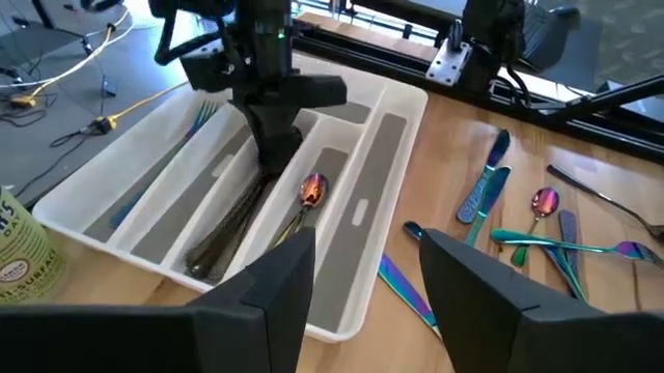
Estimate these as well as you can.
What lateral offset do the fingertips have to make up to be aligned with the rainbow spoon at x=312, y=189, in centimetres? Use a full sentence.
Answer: The lateral move that lines the hand up with the rainbow spoon at x=312, y=189 is 3.6 centimetres left.
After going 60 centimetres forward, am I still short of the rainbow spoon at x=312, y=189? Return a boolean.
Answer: False
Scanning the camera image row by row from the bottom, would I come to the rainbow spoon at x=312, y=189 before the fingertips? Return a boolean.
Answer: False.
